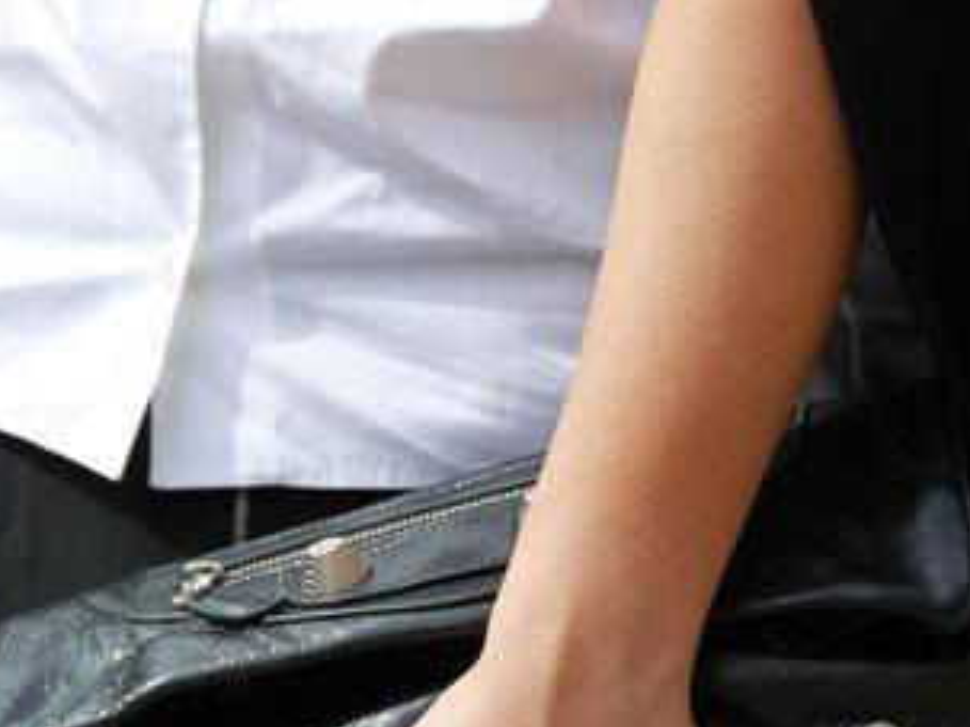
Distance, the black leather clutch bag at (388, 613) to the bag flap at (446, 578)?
0.02 m
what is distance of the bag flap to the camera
1.43 m
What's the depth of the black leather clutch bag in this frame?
1.42 m
